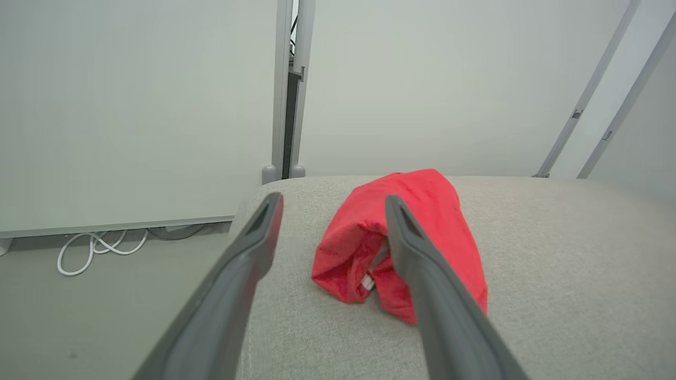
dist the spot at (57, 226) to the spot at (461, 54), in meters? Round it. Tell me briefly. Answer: Roughly 1.13 m in a straight line.
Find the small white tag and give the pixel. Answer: (367, 282)
